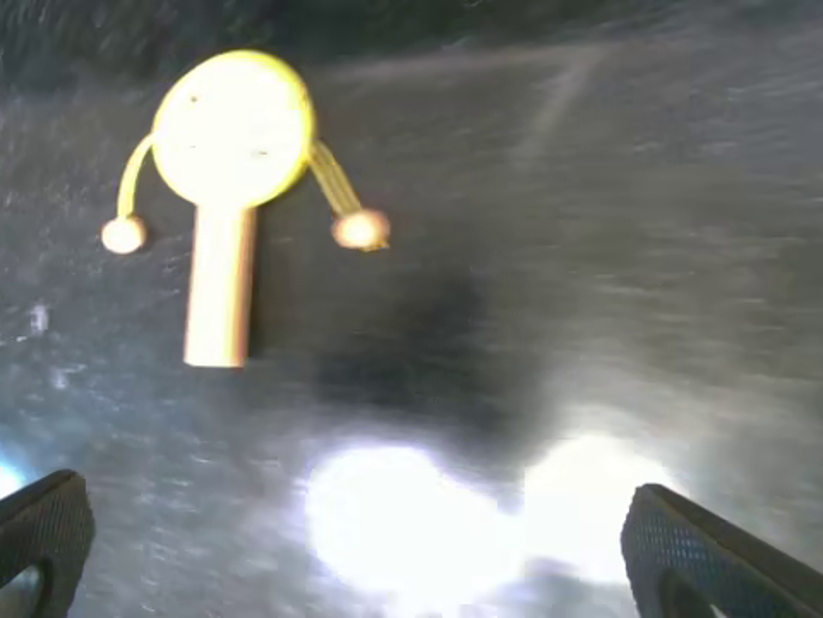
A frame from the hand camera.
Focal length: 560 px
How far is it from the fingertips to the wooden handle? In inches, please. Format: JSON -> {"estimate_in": 4.4}
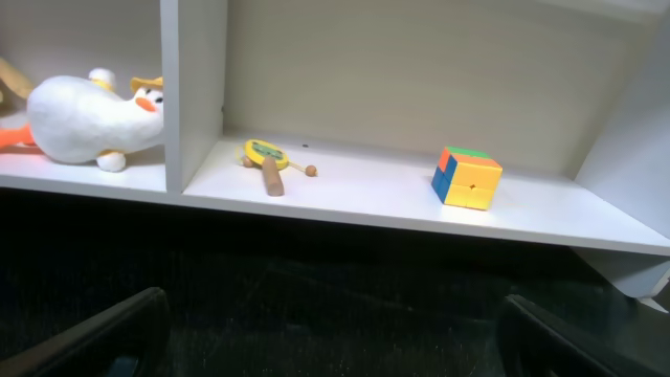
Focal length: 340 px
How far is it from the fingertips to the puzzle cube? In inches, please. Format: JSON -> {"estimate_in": 11.5}
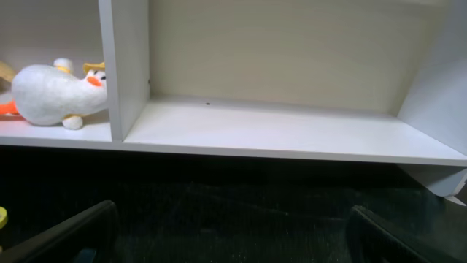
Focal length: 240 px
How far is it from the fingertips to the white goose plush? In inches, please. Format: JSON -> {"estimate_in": 11.5}
